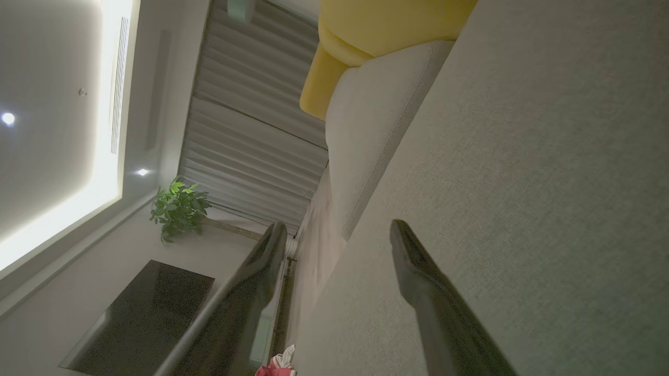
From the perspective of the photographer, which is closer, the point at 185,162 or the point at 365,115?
the point at 365,115

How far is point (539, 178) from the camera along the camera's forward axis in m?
0.163

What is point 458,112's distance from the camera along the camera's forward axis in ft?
0.909

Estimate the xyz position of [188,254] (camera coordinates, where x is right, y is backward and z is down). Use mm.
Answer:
(-1851, -3239, 580)

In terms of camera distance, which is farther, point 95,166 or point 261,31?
point 261,31

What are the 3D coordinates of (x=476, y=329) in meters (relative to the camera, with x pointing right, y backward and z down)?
(0.035, -0.062, 0.030)

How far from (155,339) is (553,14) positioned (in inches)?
116.56

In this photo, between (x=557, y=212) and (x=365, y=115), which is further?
(x=365, y=115)

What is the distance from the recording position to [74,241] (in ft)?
8.729

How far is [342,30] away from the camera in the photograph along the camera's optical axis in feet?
3.934

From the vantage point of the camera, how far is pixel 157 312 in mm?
2396

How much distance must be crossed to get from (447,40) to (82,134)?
3146 millimetres

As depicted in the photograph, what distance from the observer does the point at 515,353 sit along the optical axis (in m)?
0.143

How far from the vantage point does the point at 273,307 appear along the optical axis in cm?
266.8

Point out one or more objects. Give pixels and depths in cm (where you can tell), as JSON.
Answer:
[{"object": "garment", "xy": [274, 373]}, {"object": "sofa cushion", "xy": [549, 183], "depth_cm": 15.6}]

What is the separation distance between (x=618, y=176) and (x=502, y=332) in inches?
4.14

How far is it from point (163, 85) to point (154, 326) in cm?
294.6

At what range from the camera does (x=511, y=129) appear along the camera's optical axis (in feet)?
0.645
